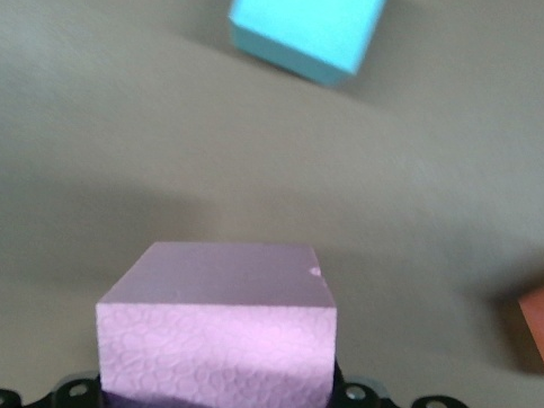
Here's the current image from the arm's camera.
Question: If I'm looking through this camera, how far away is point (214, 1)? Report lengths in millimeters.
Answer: 240 millimeters

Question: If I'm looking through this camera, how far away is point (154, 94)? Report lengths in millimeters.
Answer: 245 millimeters

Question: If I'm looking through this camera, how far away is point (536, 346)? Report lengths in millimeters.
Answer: 288 millimeters

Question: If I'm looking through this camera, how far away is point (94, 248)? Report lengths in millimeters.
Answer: 255 millimeters

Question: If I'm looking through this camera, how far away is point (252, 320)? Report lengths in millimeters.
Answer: 107 millimeters

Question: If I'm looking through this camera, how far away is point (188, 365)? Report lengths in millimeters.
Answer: 109 millimeters

